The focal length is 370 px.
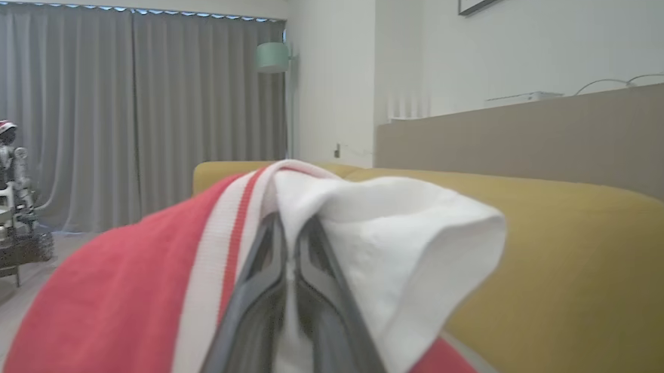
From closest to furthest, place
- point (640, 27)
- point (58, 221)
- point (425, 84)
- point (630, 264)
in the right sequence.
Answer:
point (630, 264)
point (640, 27)
point (425, 84)
point (58, 221)

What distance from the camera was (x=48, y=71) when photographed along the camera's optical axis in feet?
8.555

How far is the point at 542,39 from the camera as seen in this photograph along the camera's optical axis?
1225mm

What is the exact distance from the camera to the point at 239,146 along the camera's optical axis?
10.353ft

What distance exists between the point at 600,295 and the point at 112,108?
10.525 feet

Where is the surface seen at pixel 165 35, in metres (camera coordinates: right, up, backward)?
(-1.404, 1.276, -2.886)

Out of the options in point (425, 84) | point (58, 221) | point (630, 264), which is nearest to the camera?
point (630, 264)

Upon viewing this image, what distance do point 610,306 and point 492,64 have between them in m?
1.031

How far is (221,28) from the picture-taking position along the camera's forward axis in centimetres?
303.9

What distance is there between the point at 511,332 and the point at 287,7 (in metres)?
3.213

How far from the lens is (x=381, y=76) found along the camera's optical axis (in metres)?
1.763

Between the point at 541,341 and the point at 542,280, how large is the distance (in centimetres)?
10.4

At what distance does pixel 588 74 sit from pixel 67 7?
3426mm

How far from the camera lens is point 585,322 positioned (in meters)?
0.632

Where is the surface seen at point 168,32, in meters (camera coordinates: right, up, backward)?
(-1.380, 1.310, -2.892)

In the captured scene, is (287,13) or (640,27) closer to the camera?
(640,27)

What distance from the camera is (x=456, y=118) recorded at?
50.39 inches

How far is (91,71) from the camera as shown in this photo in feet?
8.919

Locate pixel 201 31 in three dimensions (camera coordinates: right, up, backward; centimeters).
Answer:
(-112.6, 134.0, -298.1)

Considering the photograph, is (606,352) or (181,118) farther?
(181,118)

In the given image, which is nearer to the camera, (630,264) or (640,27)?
(630,264)

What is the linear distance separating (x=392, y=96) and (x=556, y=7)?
0.744 meters

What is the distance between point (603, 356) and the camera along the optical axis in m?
0.633
